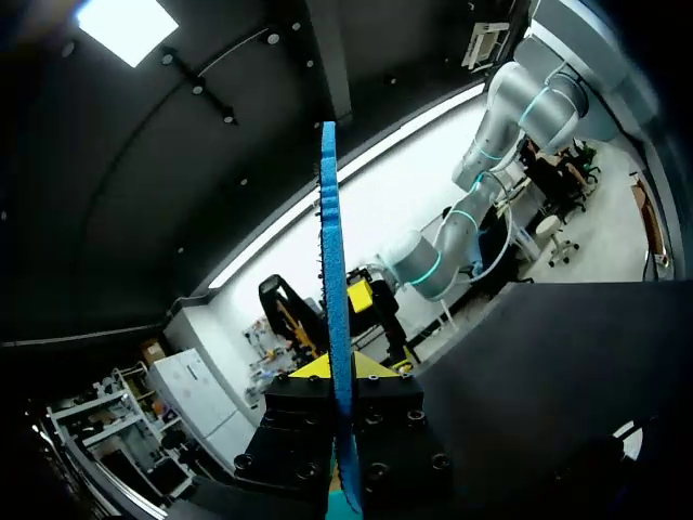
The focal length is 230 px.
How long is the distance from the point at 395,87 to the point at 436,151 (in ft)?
4.357

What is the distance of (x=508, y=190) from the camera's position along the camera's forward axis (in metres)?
2.885

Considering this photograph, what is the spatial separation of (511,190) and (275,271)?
3.934 metres

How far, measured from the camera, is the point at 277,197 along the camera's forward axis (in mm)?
3034

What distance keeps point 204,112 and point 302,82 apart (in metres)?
1.166

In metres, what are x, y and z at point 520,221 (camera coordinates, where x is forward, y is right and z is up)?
(2.844, 2.829, 0.713)

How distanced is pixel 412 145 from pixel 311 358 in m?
3.403

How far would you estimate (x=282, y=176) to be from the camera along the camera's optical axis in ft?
9.887

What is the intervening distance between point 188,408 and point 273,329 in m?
1.557

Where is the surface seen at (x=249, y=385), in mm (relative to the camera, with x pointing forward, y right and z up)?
(2957, -1458, -1830)

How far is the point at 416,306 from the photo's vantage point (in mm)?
3060

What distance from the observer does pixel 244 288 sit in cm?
336.4

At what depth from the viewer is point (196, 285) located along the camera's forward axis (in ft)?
10.191

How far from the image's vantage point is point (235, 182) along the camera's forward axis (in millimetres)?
2751

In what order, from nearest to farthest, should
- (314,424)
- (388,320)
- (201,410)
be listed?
(314,424) → (388,320) → (201,410)

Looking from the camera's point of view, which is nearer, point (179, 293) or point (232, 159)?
point (232, 159)

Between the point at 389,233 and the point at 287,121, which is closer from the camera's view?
the point at 287,121

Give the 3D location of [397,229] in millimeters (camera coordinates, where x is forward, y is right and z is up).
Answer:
(3076, 735, 505)

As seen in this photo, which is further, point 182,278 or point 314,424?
point 182,278

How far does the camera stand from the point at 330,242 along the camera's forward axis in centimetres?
8.5

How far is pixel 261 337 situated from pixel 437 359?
3027mm

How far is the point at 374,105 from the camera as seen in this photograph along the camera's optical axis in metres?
2.900

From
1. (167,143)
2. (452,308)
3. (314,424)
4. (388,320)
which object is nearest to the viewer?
(314,424)
